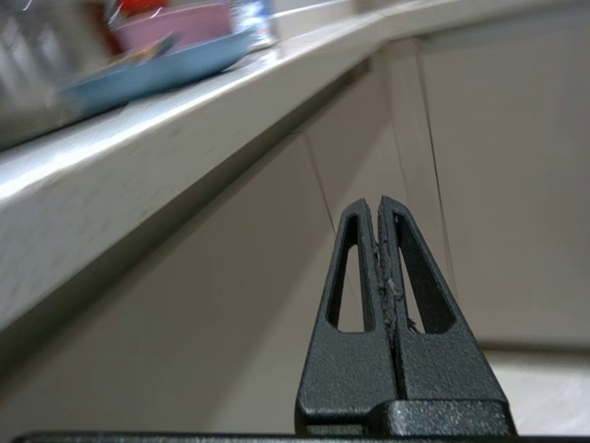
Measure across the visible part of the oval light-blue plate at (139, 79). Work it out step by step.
True size ≈ 17.6 cm
Endpoints: (72, 102), (251, 44)
Size in pixels = √((251 − 72)² + (102 − 44)²) = 188 px
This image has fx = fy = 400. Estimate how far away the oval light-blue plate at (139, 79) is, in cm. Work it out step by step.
Depth = focal length × true size / size in pixels = 400 × 17.6 / 188 = 37.4 cm
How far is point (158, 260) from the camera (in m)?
0.249
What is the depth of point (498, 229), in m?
0.818
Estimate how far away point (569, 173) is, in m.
0.713
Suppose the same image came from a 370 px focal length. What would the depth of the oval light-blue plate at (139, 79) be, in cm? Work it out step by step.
Depth = focal length × true size / size in pixels = 370 × 17.6 / 188 = 34.6 cm
